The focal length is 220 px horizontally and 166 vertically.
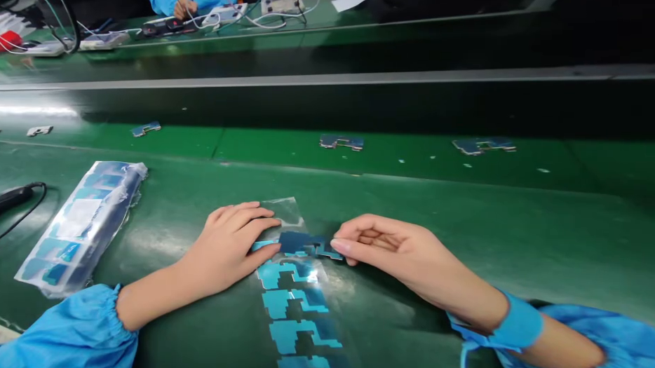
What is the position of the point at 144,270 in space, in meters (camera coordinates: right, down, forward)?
(-0.228, 0.161, 0.239)

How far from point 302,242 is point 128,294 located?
0.208 meters

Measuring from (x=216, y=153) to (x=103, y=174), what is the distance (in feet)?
0.684

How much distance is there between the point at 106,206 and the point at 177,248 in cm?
13.9

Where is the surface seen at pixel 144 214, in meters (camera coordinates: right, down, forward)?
(-0.267, 0.069, 0.275)

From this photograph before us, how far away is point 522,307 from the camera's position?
0.945 ft

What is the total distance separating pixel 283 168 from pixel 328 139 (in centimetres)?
12.0

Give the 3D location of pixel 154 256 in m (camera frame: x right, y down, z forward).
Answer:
(-0.222, 0.139, 0.251)

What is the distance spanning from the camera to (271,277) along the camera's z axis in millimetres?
285

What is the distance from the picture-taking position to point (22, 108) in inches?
12.96

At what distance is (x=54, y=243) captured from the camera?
0.613 feet

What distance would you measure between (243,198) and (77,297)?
26.0 cm

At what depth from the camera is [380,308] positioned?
31.0cm

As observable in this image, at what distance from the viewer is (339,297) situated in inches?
11.83

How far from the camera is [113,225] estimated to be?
0.247 meters

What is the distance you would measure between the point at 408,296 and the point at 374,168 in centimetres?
22.0

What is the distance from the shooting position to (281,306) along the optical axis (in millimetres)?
274

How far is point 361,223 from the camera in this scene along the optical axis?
0.286m
